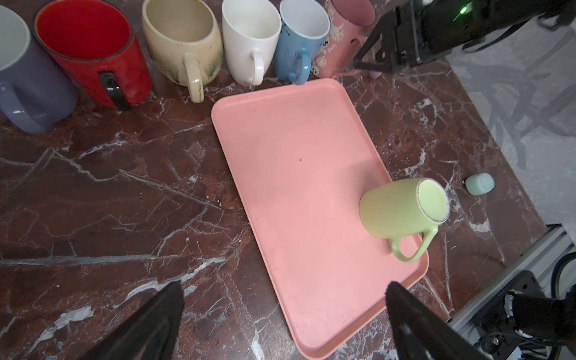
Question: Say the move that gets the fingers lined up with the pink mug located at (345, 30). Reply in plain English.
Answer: In the plane normal to the approach direction, the tool must move to align with the pink mug located at (345, 30) by 98 mm to the right and 141 mm up.

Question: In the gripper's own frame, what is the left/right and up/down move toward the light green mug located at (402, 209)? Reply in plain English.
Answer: The sideways and vertical offset from the gripper's axis to the light green mug located at (402, 209) is 163 mm to the right and 72 mm down.

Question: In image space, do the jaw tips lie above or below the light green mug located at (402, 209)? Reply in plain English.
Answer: The jaw tips appear below the light green mug located at (402, 209) in the picture.

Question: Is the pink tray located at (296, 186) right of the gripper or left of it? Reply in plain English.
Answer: For alignment with the pink tray located at (296, 186), the direction of travel is right.

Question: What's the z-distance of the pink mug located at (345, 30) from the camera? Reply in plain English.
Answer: Judging by eye, the pink mug located at (345, 30) is 322 mm from the camera.

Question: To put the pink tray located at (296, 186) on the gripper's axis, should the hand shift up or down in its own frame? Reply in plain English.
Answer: In the end effector's frame, the vertical direction toward the pink tray located at (296, 186) is down.

